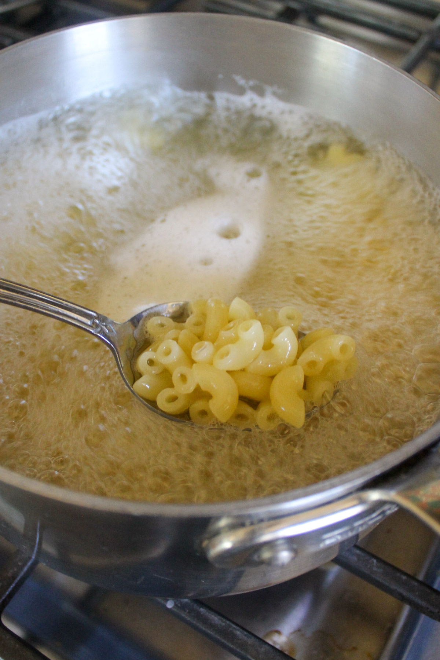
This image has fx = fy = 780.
How much farther from the camera is the surface at (x=414, y=544) than the handle rivet @ (x=275, y=553)? Use a full sentence.
=> The range offset of the surface at (x=414, y=544) beyond the handle rivet @ (x=275, y=553) is 10.8 cm.
How much farther from the camera is the surface at (x=304, y=450) than the surface at (x=274, y=514)? Use a full sentence.
=> The range offset of the surface at (x=304, y=450) beyond the surface at (x=274, y=514) is 9.7 cm.
Calculate the distance from the handle rivet @ (x=275, y=553) to the surface at (x=304, y=450). Use a full sentence.
=> The estimated distance from the surface at (x=304, y=450) to the handle rivet @ (x=275, y=553) is 8.8 cm.
